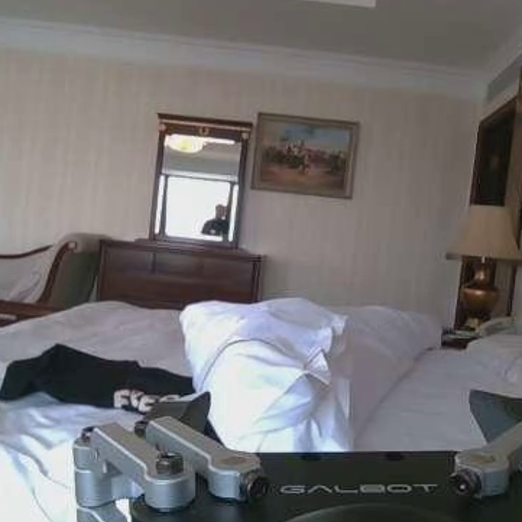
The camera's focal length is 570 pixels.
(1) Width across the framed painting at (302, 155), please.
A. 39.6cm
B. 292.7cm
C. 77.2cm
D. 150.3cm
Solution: C
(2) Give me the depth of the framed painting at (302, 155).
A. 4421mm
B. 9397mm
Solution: A
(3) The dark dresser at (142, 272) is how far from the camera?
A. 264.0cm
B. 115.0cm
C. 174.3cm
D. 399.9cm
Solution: D
